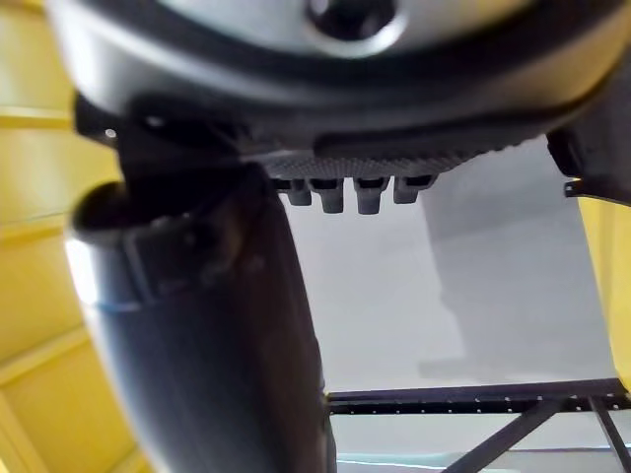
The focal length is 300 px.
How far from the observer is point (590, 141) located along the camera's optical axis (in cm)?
22.3

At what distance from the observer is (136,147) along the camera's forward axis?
61 mm

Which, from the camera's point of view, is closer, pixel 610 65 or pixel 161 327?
pixel 161 327

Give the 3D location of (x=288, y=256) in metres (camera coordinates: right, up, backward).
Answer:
(-0.008, -0.004, -0.067)

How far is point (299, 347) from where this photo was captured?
2.71 inches

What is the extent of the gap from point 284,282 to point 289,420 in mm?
32

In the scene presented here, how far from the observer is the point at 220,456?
0.06 meters

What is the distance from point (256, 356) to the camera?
58mm

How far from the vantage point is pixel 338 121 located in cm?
6.1

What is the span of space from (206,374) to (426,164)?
0.07 metres

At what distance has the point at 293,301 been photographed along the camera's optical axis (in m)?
0.07

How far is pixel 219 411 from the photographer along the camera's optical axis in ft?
0.19

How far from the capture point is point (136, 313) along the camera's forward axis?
50 millimetres

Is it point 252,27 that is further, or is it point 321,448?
point 321,448

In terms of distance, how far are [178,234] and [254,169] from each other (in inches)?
0.92

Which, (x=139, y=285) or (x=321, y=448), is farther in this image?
(x=321, y=448)

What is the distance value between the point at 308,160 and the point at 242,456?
70 mm

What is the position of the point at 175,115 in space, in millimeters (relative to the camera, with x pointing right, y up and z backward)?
(-30, 26, -62)

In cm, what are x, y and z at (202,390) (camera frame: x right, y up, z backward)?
(-2.2, -2.8, -5.6)

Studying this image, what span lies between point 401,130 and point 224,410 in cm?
6.7
